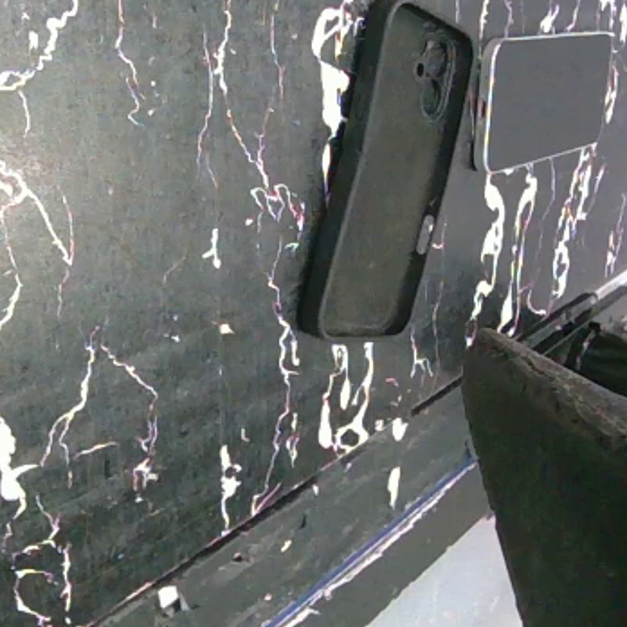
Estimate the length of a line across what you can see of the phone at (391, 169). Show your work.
Physical span ≈ 15.2 cm
Edges: (355, 335), (426, 11)
Apparent span = √((426 - 355)² + (335 - 11)²) = 332 px
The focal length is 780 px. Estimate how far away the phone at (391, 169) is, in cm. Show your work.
Depth = focal length × physical span / apparent span = 780 × 15.2 / 332 = 35.7 cm
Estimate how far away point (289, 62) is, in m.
0.298
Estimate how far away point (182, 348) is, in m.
0.292
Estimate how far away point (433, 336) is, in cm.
42.7
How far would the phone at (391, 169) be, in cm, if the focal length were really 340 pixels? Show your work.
Depth = focal length × physical span / apparent span = 340 × 15.2 / 332 = 15.6 cm
